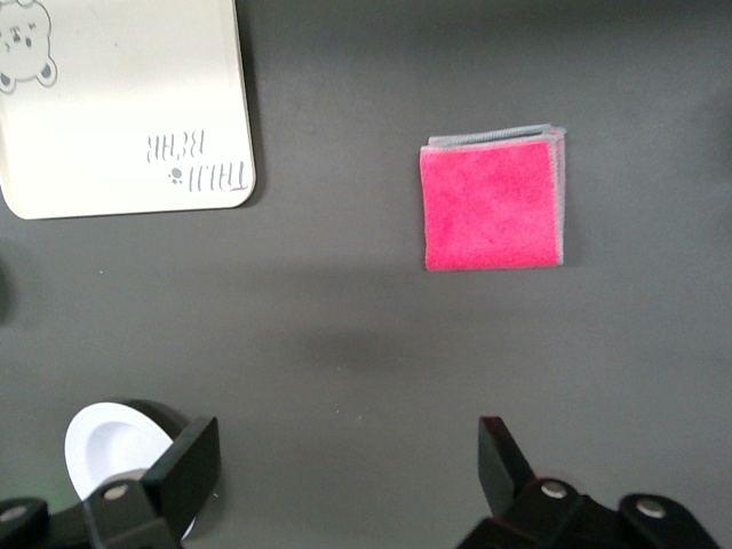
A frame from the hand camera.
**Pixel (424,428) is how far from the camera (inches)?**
The camera is 18.8in from pixel (424,428).

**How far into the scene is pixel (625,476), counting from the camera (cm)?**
It's roughly 42.3cm from the lens.

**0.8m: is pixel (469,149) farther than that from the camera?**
No

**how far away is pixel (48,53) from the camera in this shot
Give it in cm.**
51.9cm.

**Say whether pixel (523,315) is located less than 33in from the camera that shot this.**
Yes

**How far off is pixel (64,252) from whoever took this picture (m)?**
It's 0.585m away.

